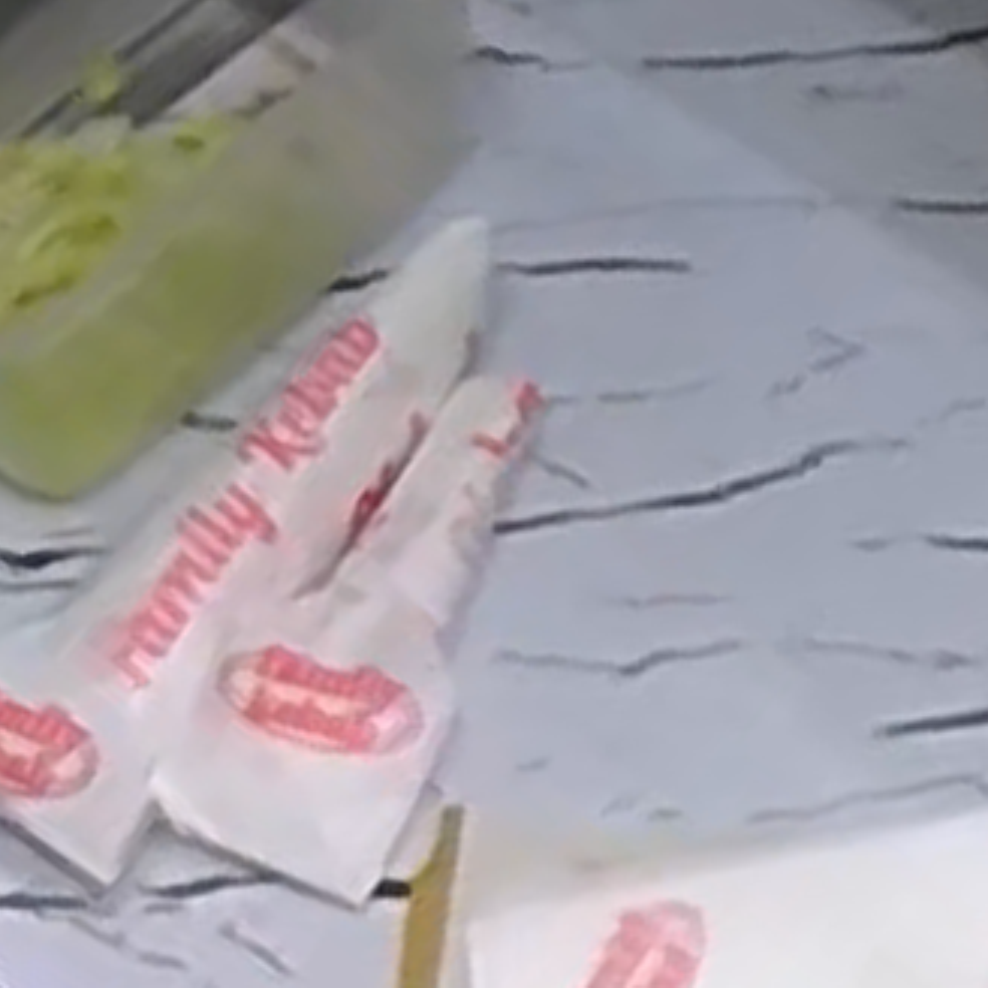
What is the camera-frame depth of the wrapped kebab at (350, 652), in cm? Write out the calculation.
Edges: (495, 375), (248, 862)
True span across the view ≈ 14.2 cm
Apparent span = √((495 - 248)² + (862 - 375)²) = 546 px
Focal length ≈ 2380 px
Distance from the camera = focal length × true span / apparent span = 2380 × 14.2 / 546 = 61.9 cm
